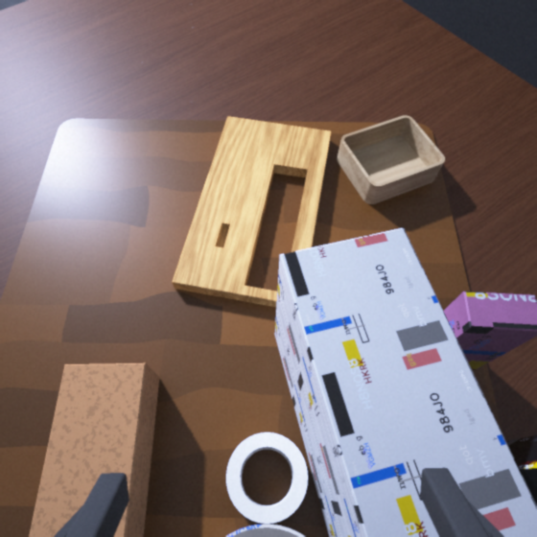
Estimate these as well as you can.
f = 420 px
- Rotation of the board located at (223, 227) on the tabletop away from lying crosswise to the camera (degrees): 79 degrees
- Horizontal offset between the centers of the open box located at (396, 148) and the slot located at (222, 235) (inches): 6 inches
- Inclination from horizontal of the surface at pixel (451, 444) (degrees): 0 degrees
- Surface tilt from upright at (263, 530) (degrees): 24 degrees
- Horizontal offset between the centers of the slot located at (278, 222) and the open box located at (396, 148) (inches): 5 inches
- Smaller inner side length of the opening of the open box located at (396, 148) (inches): 2 inches
